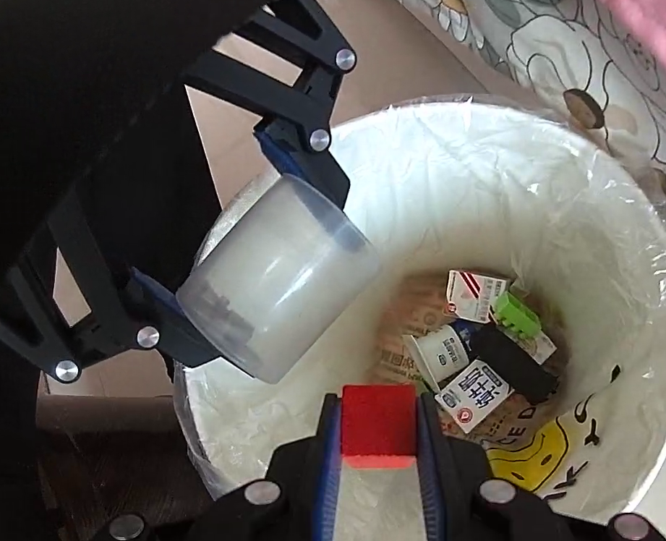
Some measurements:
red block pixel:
(379, 425)
